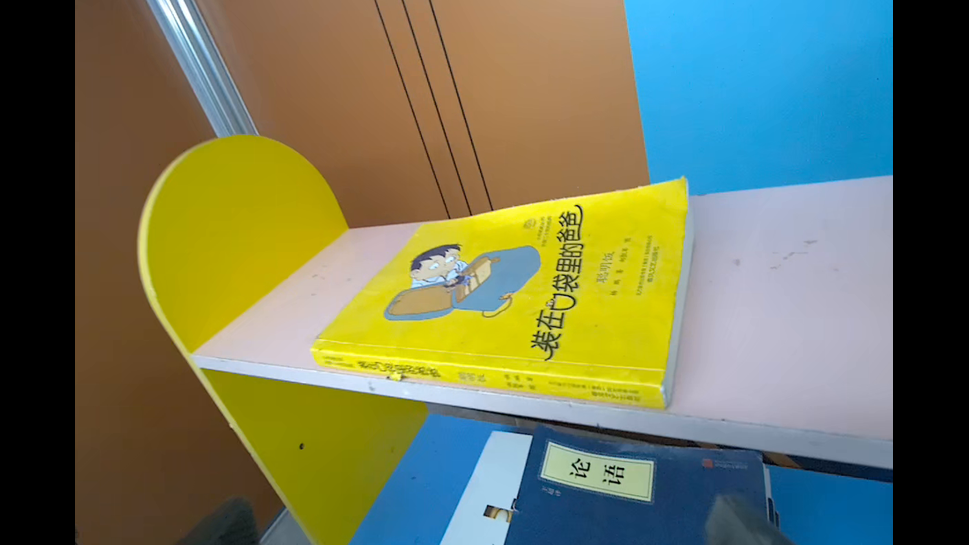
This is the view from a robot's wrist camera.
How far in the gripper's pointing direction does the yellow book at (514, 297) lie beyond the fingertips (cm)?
16.1 cm.
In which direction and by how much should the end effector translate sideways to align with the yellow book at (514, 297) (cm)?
2.2 cm right.
